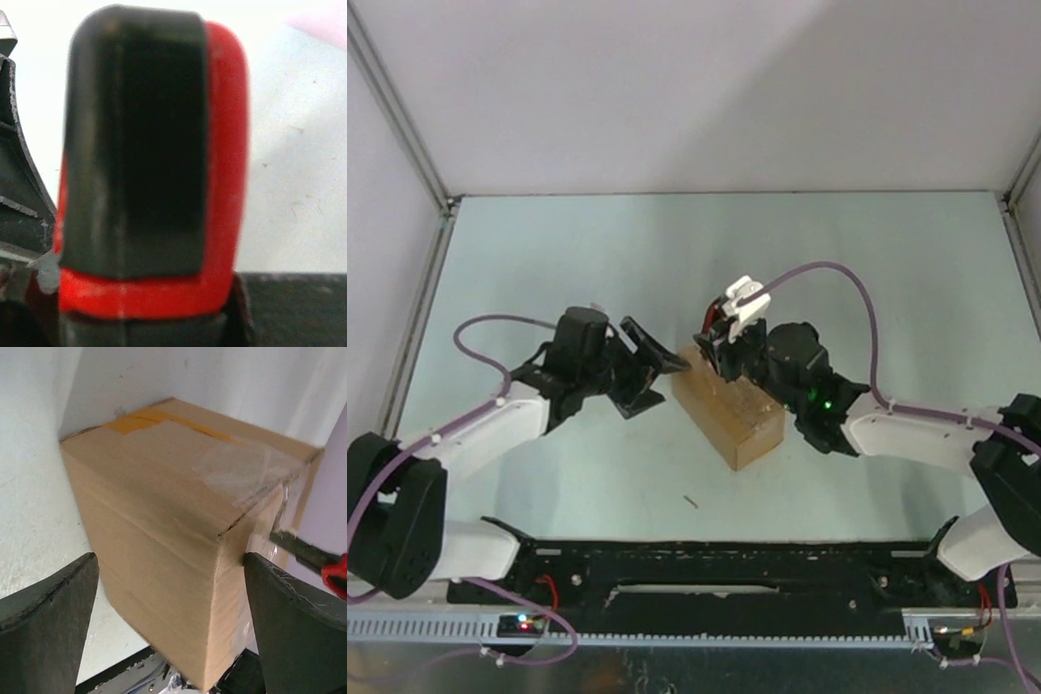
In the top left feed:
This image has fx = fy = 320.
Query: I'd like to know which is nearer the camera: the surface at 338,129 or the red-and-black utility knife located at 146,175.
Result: red-and-black utility knife located at 146,175
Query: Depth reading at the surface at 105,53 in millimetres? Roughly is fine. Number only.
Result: 40
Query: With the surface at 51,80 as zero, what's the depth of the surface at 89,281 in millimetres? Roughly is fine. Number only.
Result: -380
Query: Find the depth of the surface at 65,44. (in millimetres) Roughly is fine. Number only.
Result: 464
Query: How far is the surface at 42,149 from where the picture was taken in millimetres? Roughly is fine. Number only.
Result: 364
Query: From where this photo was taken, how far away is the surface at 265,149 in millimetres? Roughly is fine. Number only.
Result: 394
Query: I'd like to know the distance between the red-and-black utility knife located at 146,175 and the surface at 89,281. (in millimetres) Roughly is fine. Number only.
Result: 16
